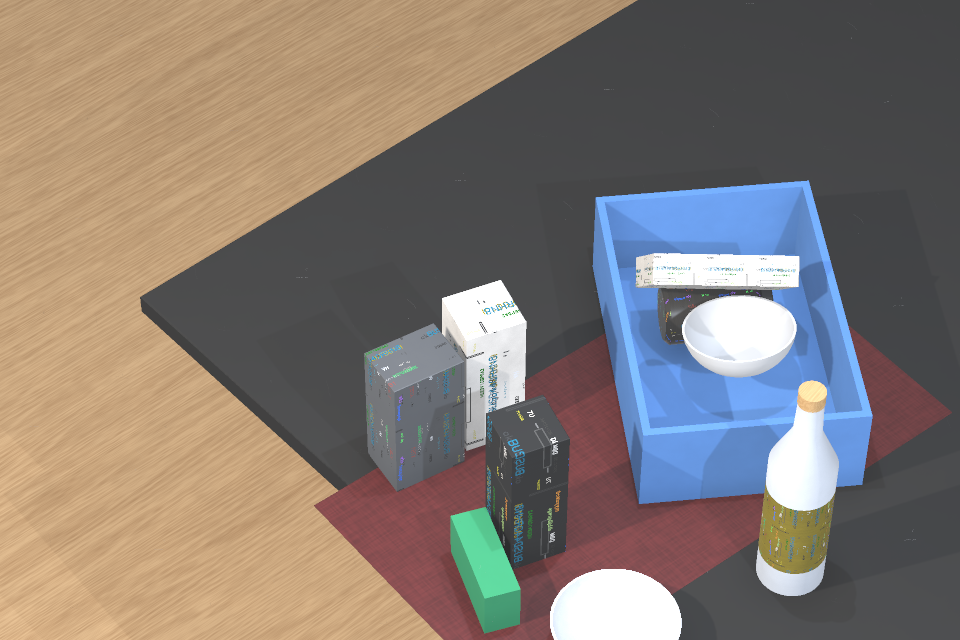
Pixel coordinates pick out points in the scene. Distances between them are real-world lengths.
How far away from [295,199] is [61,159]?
38.9 cm

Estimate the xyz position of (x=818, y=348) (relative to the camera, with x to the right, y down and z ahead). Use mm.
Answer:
(406, 34, 3521)

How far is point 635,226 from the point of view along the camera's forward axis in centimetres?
356.1

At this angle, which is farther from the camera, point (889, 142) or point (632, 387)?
point (889, 142)

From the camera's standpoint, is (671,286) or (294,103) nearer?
(671,286)

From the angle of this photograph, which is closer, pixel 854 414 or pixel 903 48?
pixel 854 414

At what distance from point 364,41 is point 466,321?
65.88 inches

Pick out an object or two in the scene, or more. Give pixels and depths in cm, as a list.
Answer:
- box [415,407]: 328.3 cm
- bowl [739,334]: 347.1 cm

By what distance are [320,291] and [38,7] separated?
154.6 cm

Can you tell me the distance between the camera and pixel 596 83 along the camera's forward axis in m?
3.85

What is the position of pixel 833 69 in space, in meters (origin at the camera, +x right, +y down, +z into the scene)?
(0.465, -0.330, 3.865)

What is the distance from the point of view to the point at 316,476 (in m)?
4.25

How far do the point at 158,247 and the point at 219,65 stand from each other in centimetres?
42.6

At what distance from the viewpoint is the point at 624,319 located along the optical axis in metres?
3.39

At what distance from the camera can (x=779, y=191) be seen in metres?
3.54

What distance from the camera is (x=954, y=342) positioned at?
353.3 cm

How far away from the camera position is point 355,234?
3.65 m

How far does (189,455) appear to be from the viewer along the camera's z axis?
14.024 ft
